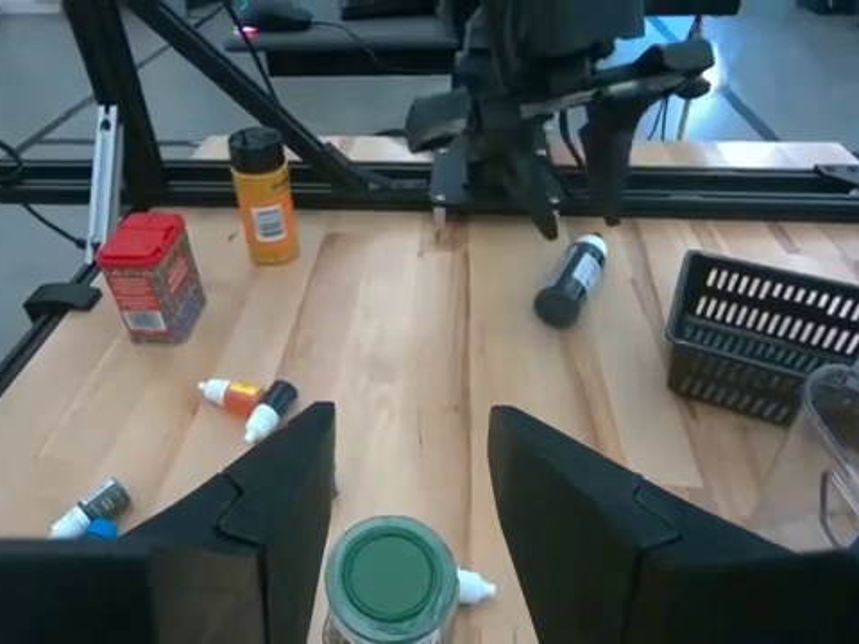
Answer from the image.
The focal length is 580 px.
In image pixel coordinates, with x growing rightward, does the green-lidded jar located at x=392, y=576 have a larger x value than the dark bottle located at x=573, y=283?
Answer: no
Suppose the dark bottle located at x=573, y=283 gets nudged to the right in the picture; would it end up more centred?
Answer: no
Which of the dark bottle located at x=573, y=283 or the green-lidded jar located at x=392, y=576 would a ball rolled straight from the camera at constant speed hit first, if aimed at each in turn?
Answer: the green-lidded jar
